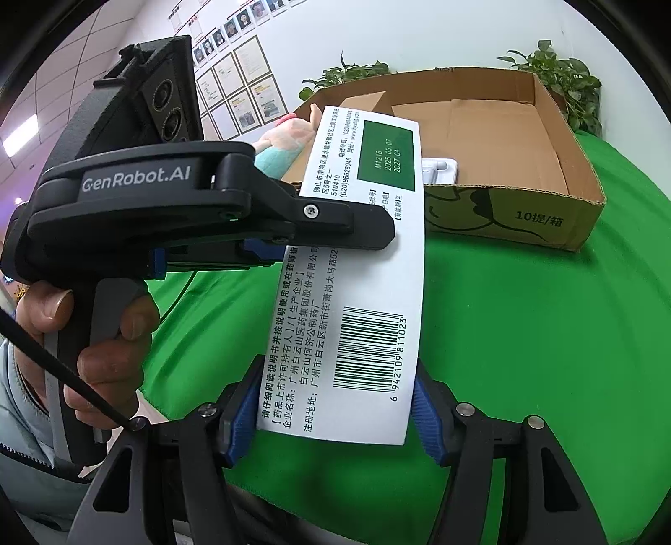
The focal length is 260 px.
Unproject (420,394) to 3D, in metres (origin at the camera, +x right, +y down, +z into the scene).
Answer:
(0.034, 0.041, 0.093)

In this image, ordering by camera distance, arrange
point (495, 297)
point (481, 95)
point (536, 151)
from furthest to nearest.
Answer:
1. point (481, 95)
2. point (536, 151)
3. point (495, 297)

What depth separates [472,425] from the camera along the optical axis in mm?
67

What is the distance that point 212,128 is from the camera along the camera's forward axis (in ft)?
5.74

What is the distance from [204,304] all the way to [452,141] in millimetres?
440

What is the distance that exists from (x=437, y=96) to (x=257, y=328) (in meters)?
0.55

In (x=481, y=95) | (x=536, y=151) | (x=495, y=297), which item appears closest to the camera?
(x=495, y=297)

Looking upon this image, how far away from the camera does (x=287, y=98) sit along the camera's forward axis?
1.33 metres

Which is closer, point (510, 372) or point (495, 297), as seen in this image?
point (510, 372)

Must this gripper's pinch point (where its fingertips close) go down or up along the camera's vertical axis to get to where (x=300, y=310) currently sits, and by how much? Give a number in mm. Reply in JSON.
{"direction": "up", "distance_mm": 28}

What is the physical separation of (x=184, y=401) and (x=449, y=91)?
0.67m

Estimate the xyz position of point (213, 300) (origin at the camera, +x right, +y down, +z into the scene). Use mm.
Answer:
(-153, 14, 300)

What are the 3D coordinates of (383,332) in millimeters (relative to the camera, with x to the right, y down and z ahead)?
(20, 17, 104)

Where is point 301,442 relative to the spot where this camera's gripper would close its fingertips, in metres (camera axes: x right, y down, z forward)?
(-0.026, 0.074, 0.035)

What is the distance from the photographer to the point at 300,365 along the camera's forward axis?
3.90 inches

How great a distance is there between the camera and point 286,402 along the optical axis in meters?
0.10

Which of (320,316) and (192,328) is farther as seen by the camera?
(192,328)

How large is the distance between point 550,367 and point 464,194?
160mm

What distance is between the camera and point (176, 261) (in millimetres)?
114

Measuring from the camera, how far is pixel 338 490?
0.13 metres

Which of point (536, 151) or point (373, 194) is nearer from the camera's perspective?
point (373, 194)

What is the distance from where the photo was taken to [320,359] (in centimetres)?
10.0

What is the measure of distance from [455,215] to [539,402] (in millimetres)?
185

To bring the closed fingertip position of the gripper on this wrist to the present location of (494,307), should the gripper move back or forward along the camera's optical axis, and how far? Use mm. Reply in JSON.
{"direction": "forward", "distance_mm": 55}

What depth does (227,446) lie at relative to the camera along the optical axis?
0.06 m

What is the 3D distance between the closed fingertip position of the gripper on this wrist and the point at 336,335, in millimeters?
32

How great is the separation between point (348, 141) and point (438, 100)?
1.555 feet
